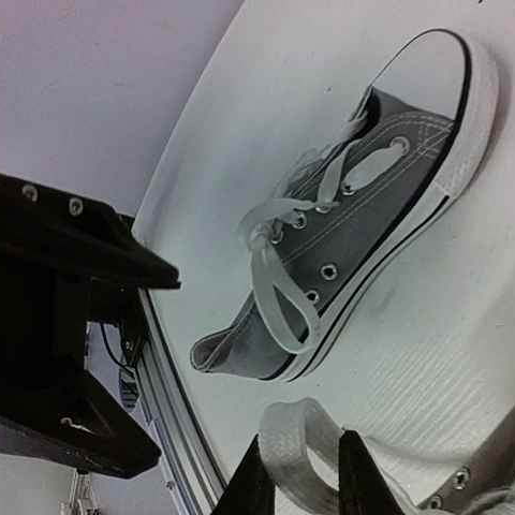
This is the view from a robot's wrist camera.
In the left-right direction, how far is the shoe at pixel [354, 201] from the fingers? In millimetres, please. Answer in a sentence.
Seen from the wrist camera, the shoe at pixel [354, 201] is offset from the fingertips by 21 millimeters to the right.

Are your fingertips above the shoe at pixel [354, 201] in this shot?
No.

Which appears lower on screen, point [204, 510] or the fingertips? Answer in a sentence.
In the image, point [204, 510] appears lower than the fingertips.

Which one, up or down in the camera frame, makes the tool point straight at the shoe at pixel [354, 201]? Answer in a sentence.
To point straight at the shoe at pixel [354, 201], the robot's hand shifts in its camera picture up.

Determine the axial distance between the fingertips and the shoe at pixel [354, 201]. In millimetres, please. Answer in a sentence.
Ignoring sideways offset, the shoe at pixel [354, 201] is ahead of the fingertips along the approach axis by 116 millimeters.

